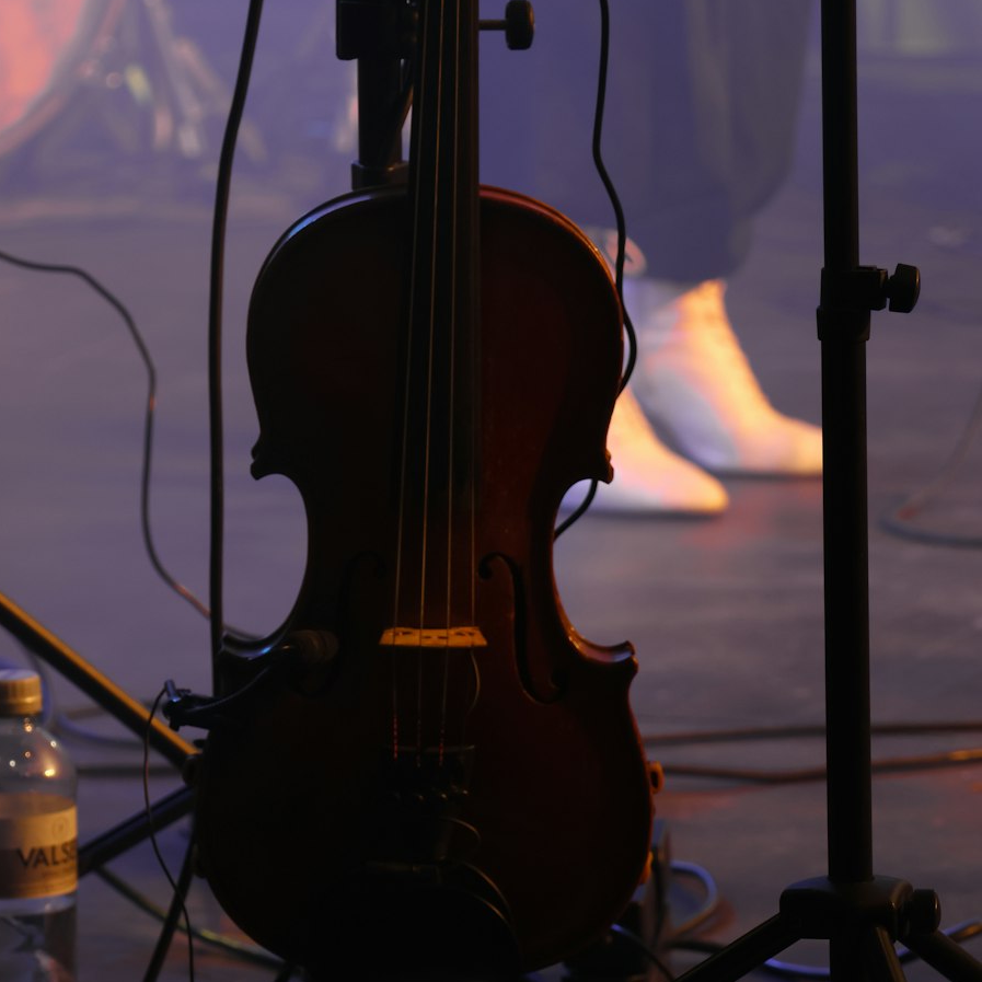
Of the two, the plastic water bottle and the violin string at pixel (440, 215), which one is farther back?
the plastic water bottle
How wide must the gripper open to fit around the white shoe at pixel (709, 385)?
~10 centimeters
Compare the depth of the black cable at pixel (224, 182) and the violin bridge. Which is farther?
the black cable
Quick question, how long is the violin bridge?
~4 centimeters
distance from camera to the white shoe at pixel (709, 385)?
~282 centimeters
